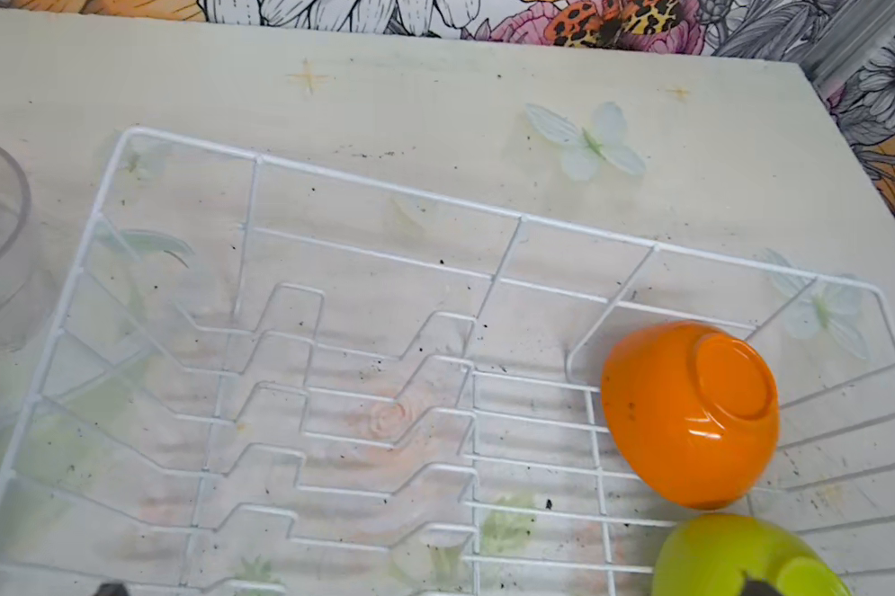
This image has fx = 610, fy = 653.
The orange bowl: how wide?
10.0 centimetres
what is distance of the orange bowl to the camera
35.6 centimetres
